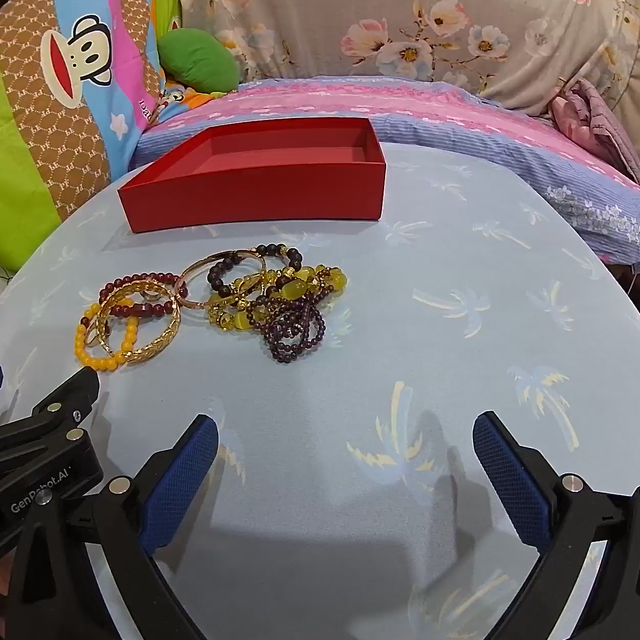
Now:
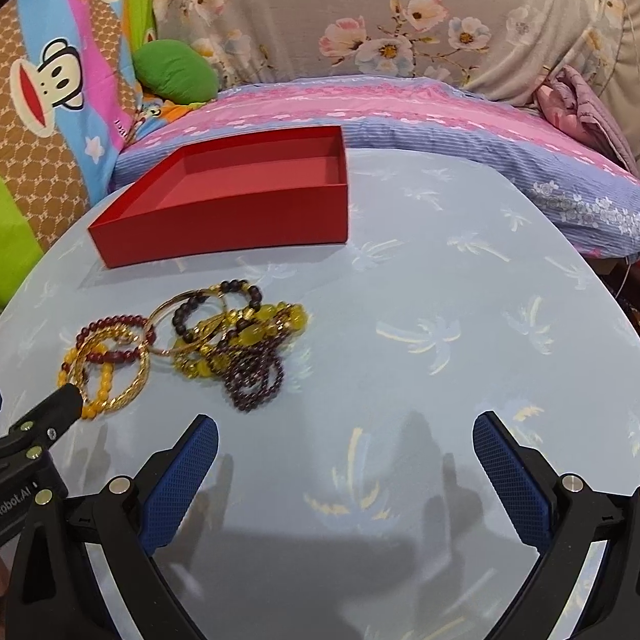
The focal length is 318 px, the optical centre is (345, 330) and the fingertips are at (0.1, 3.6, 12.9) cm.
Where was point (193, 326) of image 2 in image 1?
[229, 283]
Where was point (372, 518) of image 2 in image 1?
[417, 469]
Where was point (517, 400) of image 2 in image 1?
[544, 367]
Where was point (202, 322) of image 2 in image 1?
[239, 279]
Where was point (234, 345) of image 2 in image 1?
[275, 297]
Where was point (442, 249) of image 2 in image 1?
[467, 233]
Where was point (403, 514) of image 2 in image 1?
[444, 470]
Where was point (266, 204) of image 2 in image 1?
[306, 176]
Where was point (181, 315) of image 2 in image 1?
[216, 272]
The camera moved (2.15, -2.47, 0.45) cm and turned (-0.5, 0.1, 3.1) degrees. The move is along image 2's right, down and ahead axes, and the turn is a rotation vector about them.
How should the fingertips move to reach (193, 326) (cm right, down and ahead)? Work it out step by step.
Same point in image 1: (229, 283)
Lens distortion: small
Without the rotation = (229, 283) rotated by (0.5, -0.1, -3.1) degrees = (226, 287)
Shift in y = 287 - 326 = -39 px
Pixels from centre = 287 - 330 = -43 px
Depth = (focal length * move down - pixels from centre * move ahead) / shift = (318 * (-2.47) - (-43) * 0.45) / (-39) = (-785.46 - (-19.35)) / (-39) = -766.11 / (-39) = 19.6 cm
Right of the camera: about -10.2 cm
Down from the camera: about -0.3 cm
Offset = (right, down, depth) - fingertips = (-10.2, -0.3, 19.6) - (0.1, 3.6, 12.9) = (-10.3, -3.9, 6.7) cm
Between the fingers? no
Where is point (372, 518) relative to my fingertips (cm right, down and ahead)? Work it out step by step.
Same point in image 1: (417, 469)
Lens distortion: too large to triangulate
Estimated depth: about 11.9 cm
Right of the camera: about 1.2 cm
Down from the camera: about 8.1 cm
Offset = (right, down, depth) - fingertips = (1.2, 8.1, 11.9) - (0.1, 3.6, 12.9) = (1.1, 4.5, -1.0) cm
Between the fingers? no
